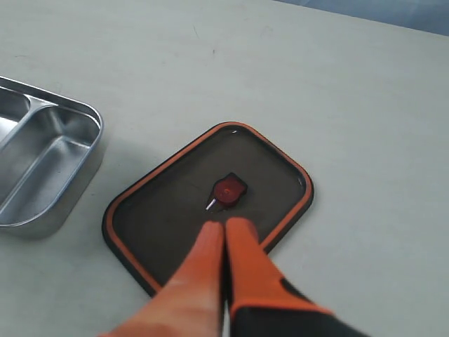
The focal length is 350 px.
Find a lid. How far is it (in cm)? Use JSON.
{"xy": [229, 173], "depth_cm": 40.5}
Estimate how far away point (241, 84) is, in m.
0.508
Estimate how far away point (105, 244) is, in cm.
34.8
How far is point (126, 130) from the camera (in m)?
0.434
